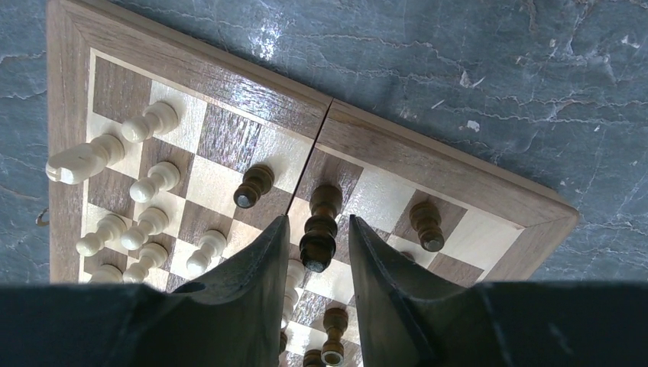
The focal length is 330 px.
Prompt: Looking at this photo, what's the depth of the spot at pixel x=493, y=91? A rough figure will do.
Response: Somewhere near 17 cm.

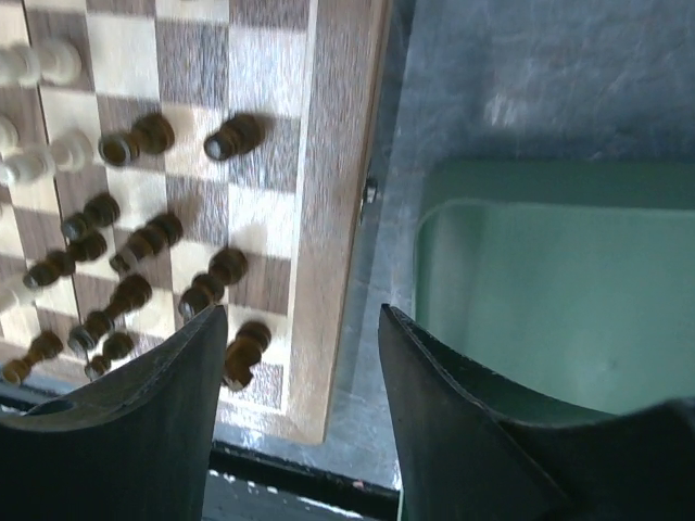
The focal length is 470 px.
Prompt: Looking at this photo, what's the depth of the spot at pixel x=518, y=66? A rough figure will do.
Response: Somewhere near 18 cm.

